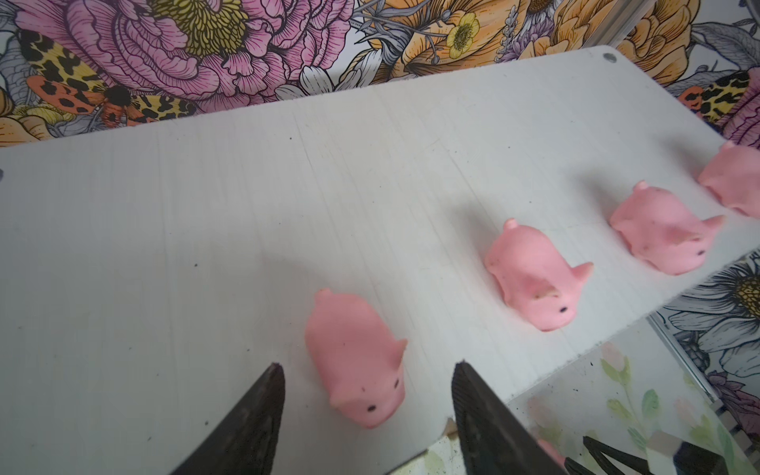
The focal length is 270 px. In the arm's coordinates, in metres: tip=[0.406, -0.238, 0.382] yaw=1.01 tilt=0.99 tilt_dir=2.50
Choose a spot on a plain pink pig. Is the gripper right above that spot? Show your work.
Plain pink pig: at (666, 236)
Where the gripper would land: (368, 382)
Gap right in the picture: about 0.159 m
Gap up in the picture: about 0.062 m
Picture right, in the arm's axes = (cos(yaw), sin(yaw)) = (cos(1.01), sin(1.01)) = (0.532, 0.847)
Picture up, in the arm's axes = (-sin(yaw), cos(yaw)) = (-0.847, 0.532)
Move = gap right * picture right + gap up * picture up = 0.159 * (0.532, 0.847) + 0.062 * (-0.847, 0.532) = (0.032, 0.168) m
Goal = tip + move = (0.406, -0.238) + (0.032, 0.168) = (0.438, -0.070) m
Length of the move = sqrt(0.032^2 + 0.168^2) = 0.171 m
Lined up (within 0.02 m)? 0.171 >= 0.02, so no
